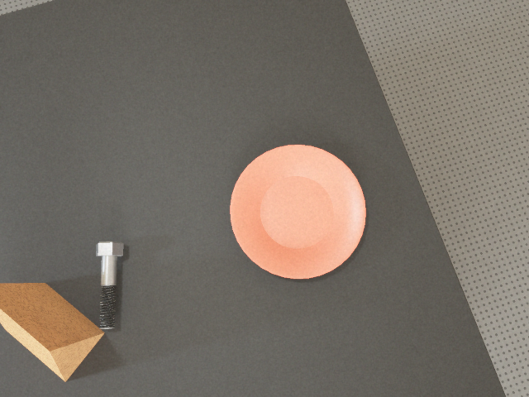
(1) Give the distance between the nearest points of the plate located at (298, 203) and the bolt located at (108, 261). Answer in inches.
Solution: ~5 inches
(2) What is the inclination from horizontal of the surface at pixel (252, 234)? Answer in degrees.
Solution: ~25°
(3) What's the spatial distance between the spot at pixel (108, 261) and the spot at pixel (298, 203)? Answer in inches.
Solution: ~8 inches
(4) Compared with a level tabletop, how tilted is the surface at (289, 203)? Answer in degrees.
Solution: ~0°
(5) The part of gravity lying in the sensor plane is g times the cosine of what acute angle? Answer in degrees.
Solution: ~79°
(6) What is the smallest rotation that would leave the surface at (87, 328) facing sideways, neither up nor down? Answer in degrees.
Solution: ~0°
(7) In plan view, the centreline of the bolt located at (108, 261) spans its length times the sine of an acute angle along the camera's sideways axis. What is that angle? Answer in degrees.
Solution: ~2°
